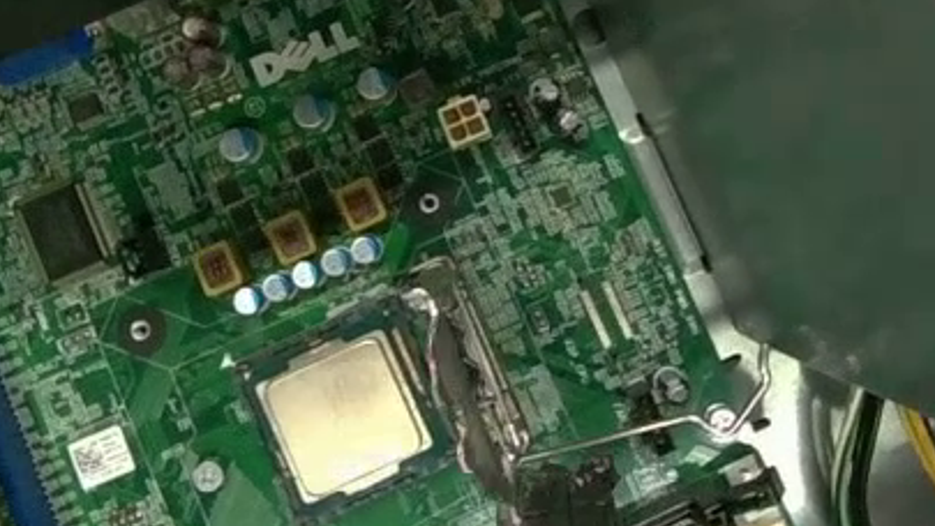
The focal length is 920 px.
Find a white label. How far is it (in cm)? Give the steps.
Position in the image: (100, 457)
Opposite edges: (74, 469), (127, 447)
Span in pixels = √((127 - 74)² + (469 - 447)²) = 57 px
Real span ≈ 1.3 cm
Distance from the camera = focal length · real span / span in pixels = 920 · 1.3 / 57 = 21.0 cm
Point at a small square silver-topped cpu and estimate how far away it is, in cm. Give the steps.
Position in the image: (345, 421)
Opposite edges: (315, 348), (373, 484)
Span in pixels = √((373 - 315)² + (484 - 348)²) = 148 px
Real span ≈ 3.4 cm
Distance from the camera = focal length · real span / span in pixels = 920 · 3.4 / 148 = 21.1 cm
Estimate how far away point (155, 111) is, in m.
0.223
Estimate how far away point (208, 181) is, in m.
0.222
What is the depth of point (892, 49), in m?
0.102
